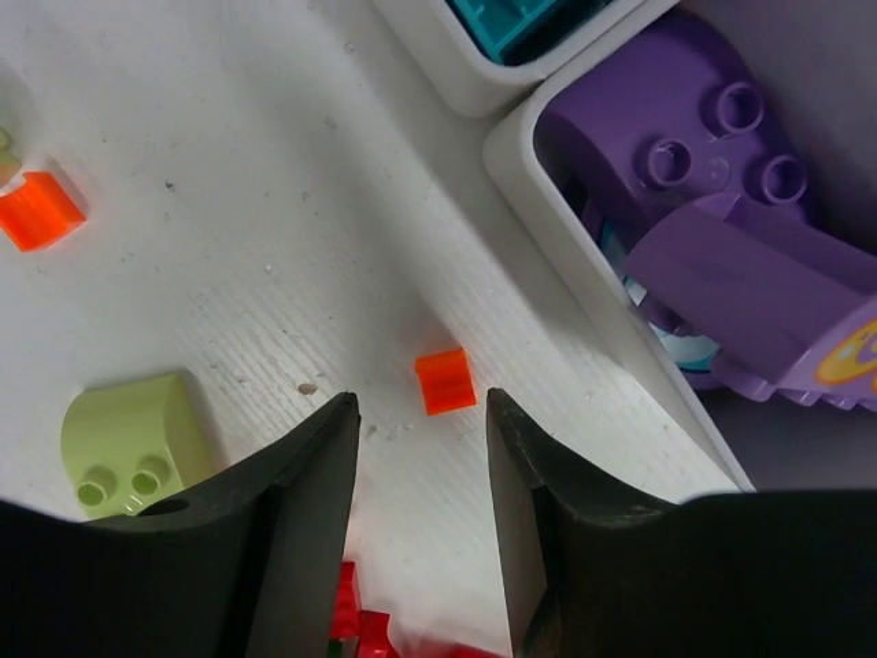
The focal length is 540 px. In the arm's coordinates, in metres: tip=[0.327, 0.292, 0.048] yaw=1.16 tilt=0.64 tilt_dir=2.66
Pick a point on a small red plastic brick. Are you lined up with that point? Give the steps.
Small red plastic brick: pixel (443, 373)
Spot straight below the gripper: (421, 382)
Offset right in the picture ≈ 0.007 m
Offset up in the picture ≈ 0.003 m
Picture right, in the arm's axes = (cos(yaw), sin(yaw)) = (cos(1.16), sin(1.16)) = (0.399, 0.917)
Picture up, in the arm's axes = (-sin(yaw), cos(yaw)) = (-0.917, 0.399)
Move = offset right × picture right + offset up × picture up = 0.007 × (0.399, 0.917) + 0.003 × (-0.917, 0.399) = (0.000, 0.008) m
New position = tip + move = (0.327, 0.292) + (0.000, 0.008) = (0.327, 0.300) m
Distance to move = √(0.000² + 0.008²) = 0.008 m
Lined up (within 0.02 m)? 0.008 < 0.02, so yes
